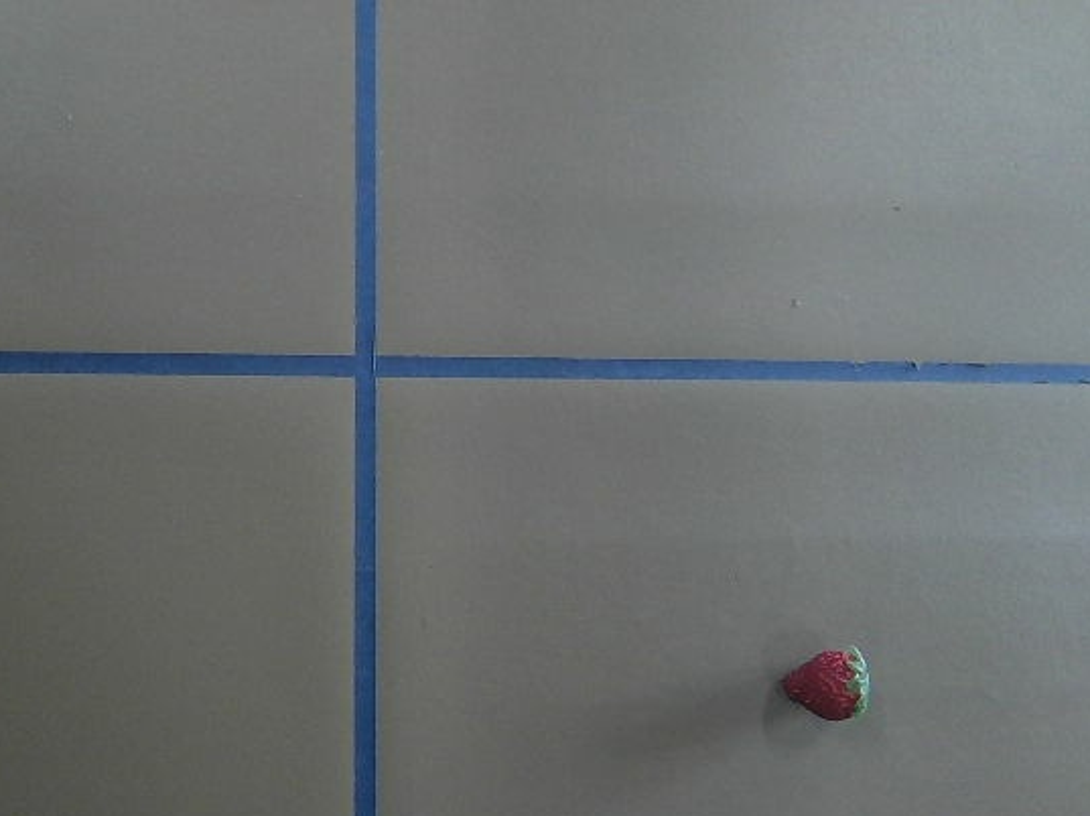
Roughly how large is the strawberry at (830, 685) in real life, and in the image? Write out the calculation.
True size ~ 3.7 cm
Edges: (785, 693), (867, 679)
Apparent size = sqrt((867 - 785)**2 + (693 - 679)**2) = 83 px
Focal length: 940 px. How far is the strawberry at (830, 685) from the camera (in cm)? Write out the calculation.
Depth = focal length * true size / apparent size = 940 * 3.7 / 83 = 41.9 cm
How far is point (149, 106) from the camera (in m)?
0.436
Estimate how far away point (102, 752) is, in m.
0.416
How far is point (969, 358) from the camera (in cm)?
46.4
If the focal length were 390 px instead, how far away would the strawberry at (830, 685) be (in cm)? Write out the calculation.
Depth = focal length * true size / apparent size = 390 * 3.7 / 83 = 17.4 cm
